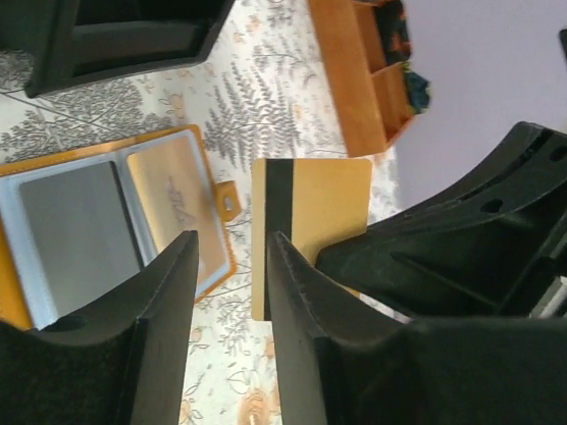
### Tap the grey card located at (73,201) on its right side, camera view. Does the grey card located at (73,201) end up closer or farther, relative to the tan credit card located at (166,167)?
farther

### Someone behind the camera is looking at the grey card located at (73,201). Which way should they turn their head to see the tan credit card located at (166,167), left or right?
right

